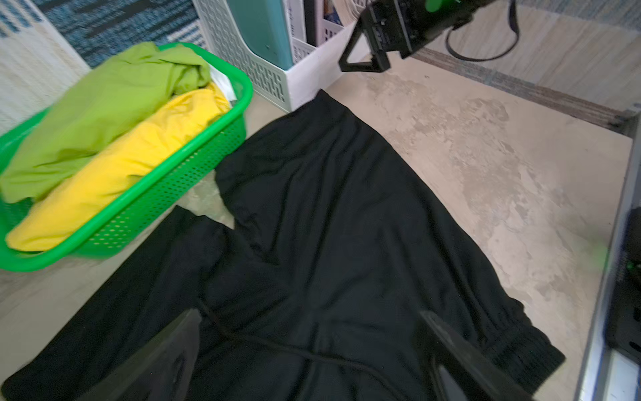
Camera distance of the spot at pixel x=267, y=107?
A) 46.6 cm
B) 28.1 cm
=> A) 46.6 cm
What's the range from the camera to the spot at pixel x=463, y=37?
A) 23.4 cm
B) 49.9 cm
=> B) 49.9 cm
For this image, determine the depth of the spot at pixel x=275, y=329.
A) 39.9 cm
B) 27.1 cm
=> B) 27.1 cm
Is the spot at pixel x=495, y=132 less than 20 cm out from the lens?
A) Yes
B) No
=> B) No
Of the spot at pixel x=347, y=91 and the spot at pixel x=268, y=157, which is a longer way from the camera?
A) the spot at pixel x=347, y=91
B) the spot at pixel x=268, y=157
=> A) the spot at pixel x=347, y=91
